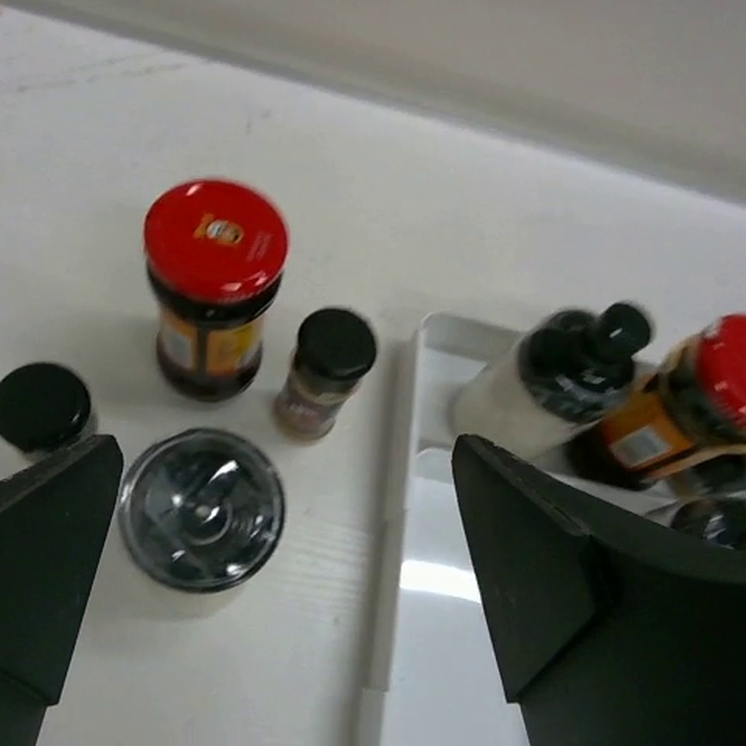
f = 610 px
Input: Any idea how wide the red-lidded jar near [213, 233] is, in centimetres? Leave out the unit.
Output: 5.7
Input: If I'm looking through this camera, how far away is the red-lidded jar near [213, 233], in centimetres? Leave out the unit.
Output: 27.4
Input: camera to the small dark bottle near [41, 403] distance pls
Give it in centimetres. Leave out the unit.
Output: 25.8
